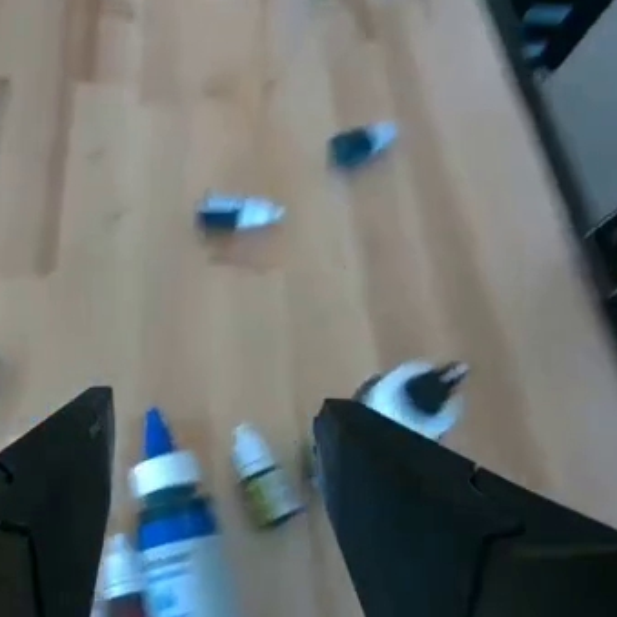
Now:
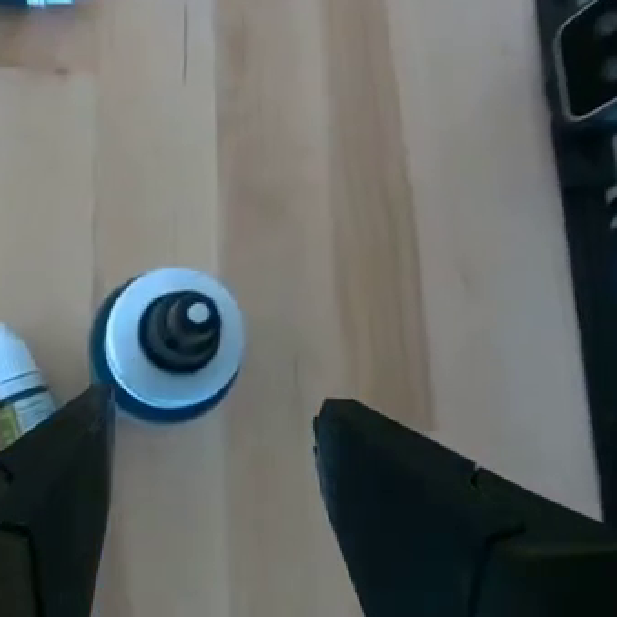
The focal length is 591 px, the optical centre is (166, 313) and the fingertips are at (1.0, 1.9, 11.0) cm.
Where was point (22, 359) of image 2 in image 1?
[263, 446]
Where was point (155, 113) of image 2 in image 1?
[324, 293]
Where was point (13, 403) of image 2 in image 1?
[257, 478]
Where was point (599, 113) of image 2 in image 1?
out of view
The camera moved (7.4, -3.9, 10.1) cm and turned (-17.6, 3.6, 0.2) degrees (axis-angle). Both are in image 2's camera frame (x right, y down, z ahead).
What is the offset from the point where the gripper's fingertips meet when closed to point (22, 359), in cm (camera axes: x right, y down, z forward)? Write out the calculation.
Match in image 1: (263, 446)
Lens distortion: small
Corrected for the turn = (263, 446) rotated by (17.6, -3.6, -0.2) degrees = (223, 262)
Disparity in x = 223 - 22 = 201 px
Pixels from centre = 223 - 166 = 57 px
Depth = (focal length * move right - pixels from centre * move ahead) / disparity = (591 * 7.4 - 57 * 10.1) / 201 = (4373.4 - 575.7) / 201 = 3797.7 / 201 = 18.9 cm
Right of the camera = (x - centre x) * depth / focal length = (22 - 166) * 18.9 / 591 = -4.6 cm
Down from the camera = (y - centre y) * depth / focal length = (359 - 313) * 18.9 / 591 = 1.5 cm
From the fingertips = (right, down, depth) - fingertips = (-4.6, 1.5, 18.9) - (1.0, 1.9, 11.0) = (-5.6, -0.4, 7.9) cm
Would closing now pinch that exact spot? no
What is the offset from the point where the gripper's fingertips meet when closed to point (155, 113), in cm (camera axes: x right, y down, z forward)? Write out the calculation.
Match in image 1: (324, 293)
Lens distortion: small
Corrected for the turn = (324, 293) rotated by (17.6, -3.6, -0.2) degrees = (292, 104)
Disparity in x = 292 - 155 = 137 px
Pixels from centre = 292 - 166 = 126 px
Depth = (focal length * move right - pixels from centre * move ahead) / disparity = (591 * 7.4 - 126 * 10.1) / 137 = (4373.4 - 1272.6) / 137 = 3100.8 / 137 = 22.6 cm
Right of the camera = (x - centre x) * depth / focal length = (155 - 166) * 22.6 / 591 = -0.4 cm
Down from the camera = (y - centre y) * depth / focal length = (113 - 313) * 22.6 / 591 = -7.6 cm
From the fingertips = (right, down, depth) - fingertips = (-0.4, -7.6, 22.6) - (1.0, 1.9, 11.0) = (-1.4, -9.5, 11.6) cm
Would closing now pinch that exact spot? no
